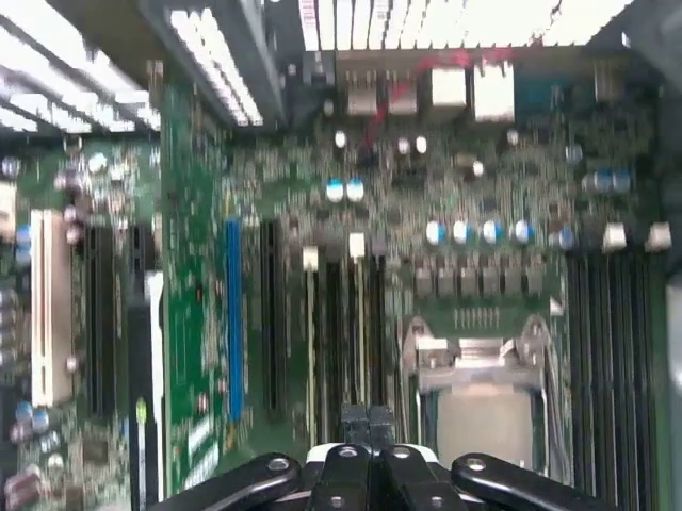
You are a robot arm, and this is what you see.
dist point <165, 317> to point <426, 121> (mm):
142
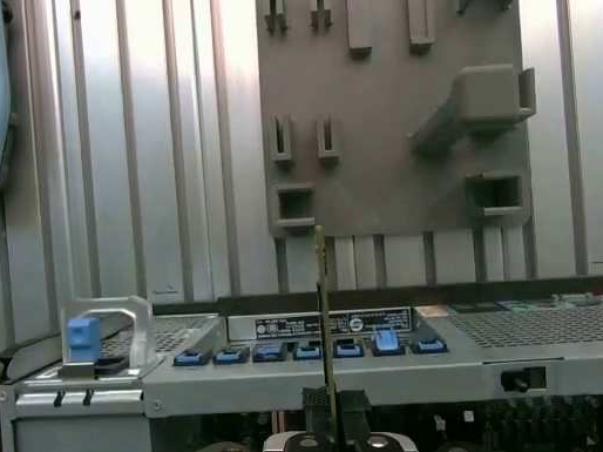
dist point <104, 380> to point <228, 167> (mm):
205
